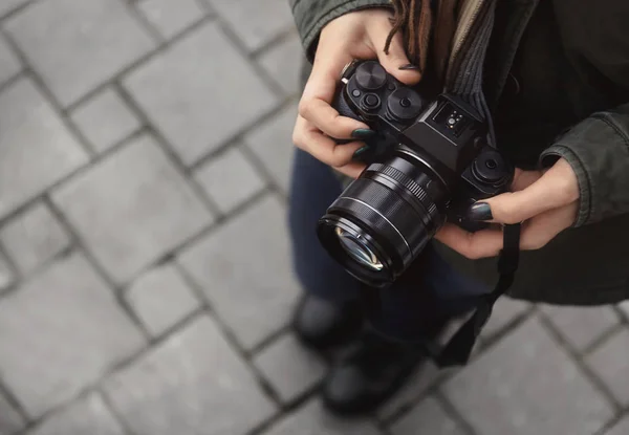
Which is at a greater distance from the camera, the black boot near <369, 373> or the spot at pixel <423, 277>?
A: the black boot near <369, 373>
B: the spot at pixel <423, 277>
A: the black boot near <369, 373>
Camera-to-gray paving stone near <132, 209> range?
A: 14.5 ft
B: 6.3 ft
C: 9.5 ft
B: 6.3 ft
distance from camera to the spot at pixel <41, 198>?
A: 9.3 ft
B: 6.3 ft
B: 6.3 ft
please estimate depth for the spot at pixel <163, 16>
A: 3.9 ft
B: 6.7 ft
B: 6.7 ft
